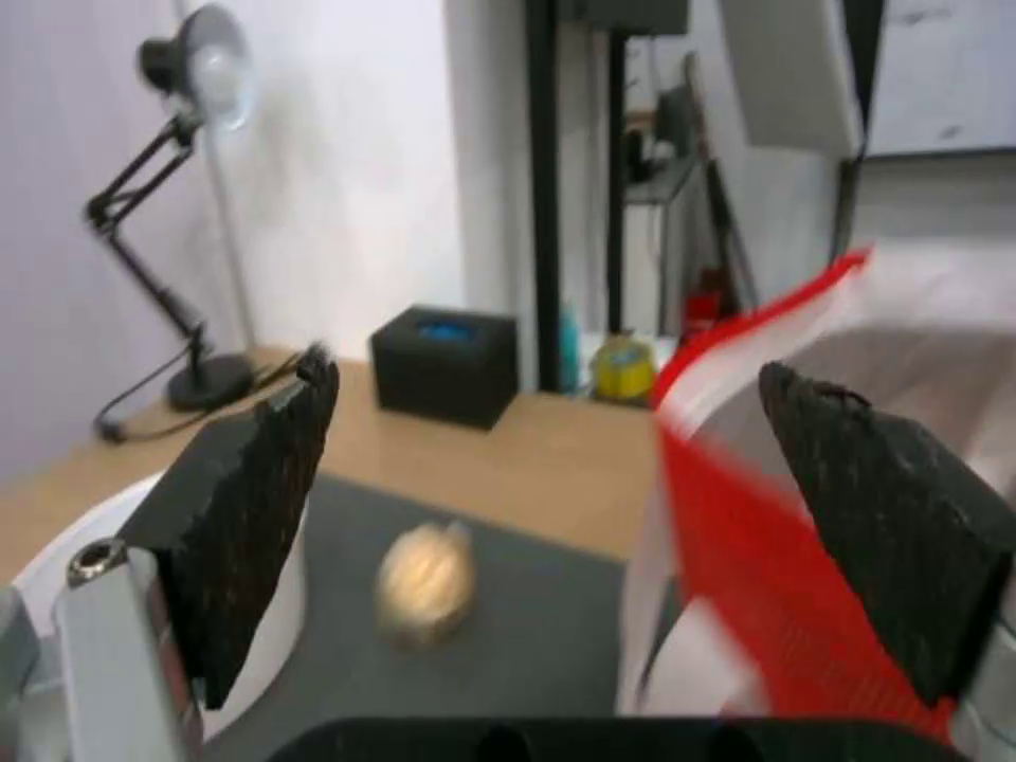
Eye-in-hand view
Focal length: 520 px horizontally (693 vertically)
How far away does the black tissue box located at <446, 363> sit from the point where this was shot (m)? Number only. 0.738
